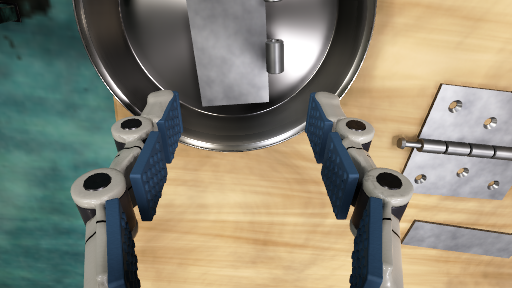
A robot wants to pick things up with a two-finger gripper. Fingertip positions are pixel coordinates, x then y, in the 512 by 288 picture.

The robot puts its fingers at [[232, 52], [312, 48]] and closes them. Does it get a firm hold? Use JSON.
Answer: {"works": true}

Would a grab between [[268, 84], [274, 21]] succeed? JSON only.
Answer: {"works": true}

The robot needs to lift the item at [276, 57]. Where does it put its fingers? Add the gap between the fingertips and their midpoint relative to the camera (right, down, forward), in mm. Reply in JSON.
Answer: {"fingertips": [[246, 55], [299, 53]], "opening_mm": 32, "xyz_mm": [11, -55, 188]}

